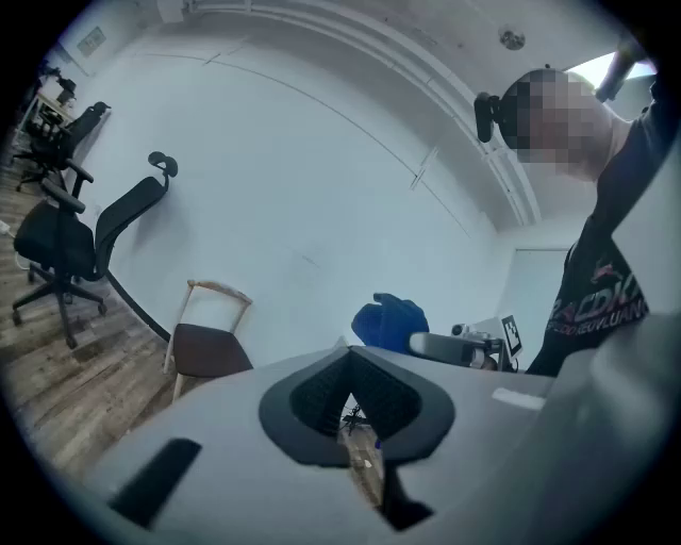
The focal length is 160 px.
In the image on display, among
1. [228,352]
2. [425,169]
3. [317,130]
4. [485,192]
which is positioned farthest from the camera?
[485,192]

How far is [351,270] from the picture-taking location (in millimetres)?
1111

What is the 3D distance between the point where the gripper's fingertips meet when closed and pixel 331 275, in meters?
0.968

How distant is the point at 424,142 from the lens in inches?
50.03

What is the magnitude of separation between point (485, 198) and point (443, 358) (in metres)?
2.479

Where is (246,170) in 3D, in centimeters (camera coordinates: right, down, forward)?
(-65.3, -66.6, 88.5)

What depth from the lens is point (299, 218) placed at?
0.999 m

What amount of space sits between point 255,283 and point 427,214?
145.5 cm

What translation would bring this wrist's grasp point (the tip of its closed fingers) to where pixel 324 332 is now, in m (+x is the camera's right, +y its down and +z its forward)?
(-0.144, 0.390, 0.969)

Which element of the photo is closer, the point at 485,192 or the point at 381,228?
the point at 381,228

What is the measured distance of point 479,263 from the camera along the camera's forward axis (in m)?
1.541

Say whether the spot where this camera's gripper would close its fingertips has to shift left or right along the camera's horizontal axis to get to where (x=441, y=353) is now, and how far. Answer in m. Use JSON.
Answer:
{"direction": "right", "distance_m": 0.101}

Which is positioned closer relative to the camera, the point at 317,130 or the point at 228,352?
the point at 228,352

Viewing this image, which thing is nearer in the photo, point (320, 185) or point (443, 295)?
point (320, 185)

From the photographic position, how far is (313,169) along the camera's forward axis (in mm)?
1006

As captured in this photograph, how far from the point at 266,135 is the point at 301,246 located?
879 millimetres

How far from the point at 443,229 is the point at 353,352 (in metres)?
1.610

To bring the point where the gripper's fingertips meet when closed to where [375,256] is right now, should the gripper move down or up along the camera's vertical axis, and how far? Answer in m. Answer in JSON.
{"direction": "up", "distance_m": 0.153}

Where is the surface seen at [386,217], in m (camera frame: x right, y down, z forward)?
(0.330, -0.396, 1.169)

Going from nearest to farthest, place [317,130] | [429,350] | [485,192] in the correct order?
[429,350]
[317,130]
[485,192]

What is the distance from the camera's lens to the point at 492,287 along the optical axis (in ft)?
5.419

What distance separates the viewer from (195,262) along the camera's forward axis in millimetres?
829

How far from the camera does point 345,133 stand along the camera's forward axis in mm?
1053

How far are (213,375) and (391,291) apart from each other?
3.968 feet

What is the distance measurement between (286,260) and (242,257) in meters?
0.289

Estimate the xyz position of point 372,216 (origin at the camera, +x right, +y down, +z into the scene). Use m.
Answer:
(0.217, -0.390, 1.137)

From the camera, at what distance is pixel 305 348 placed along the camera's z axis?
104.8 centimetres
